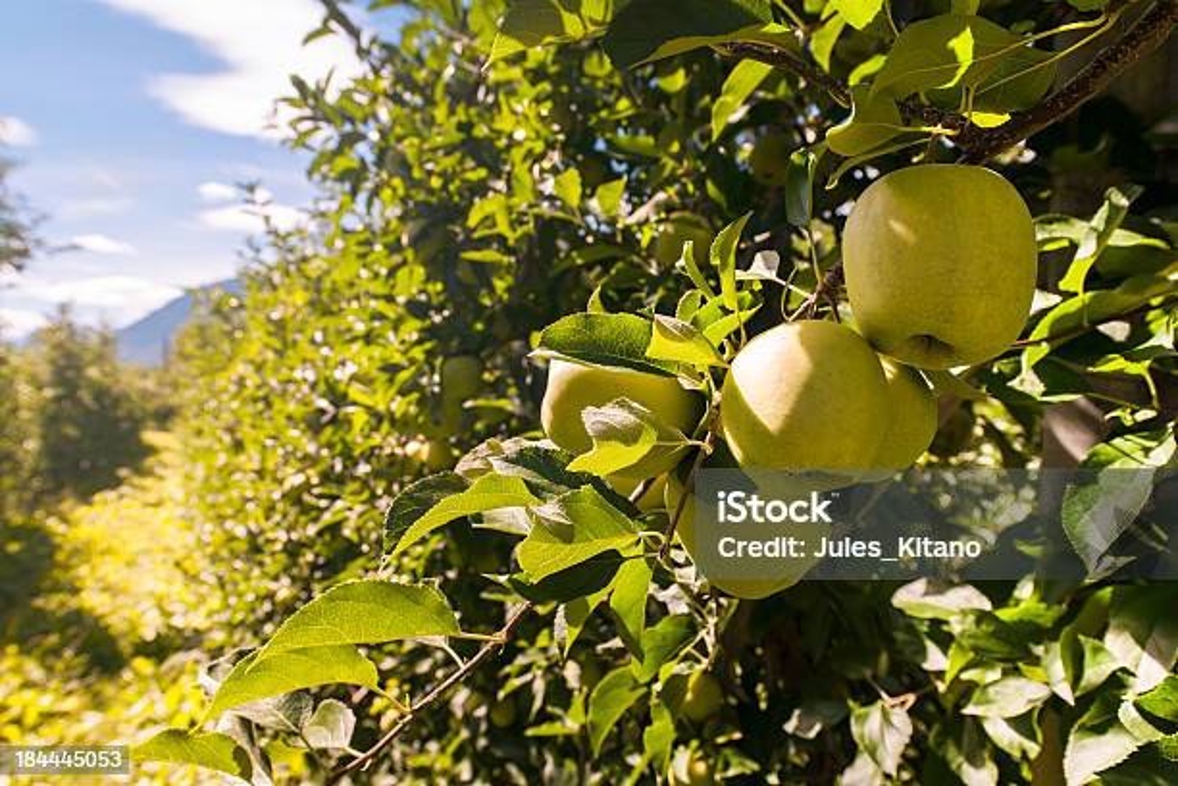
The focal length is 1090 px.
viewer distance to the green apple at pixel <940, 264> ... 38.6 centimeters.
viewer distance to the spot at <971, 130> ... 41.5 centimeters.
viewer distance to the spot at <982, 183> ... 39.1 centimeters.
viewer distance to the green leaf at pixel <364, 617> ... 43.0 centimeters.
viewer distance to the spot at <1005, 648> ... 65.7 centimeters.
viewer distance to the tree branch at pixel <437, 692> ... 46.6 centimeters.
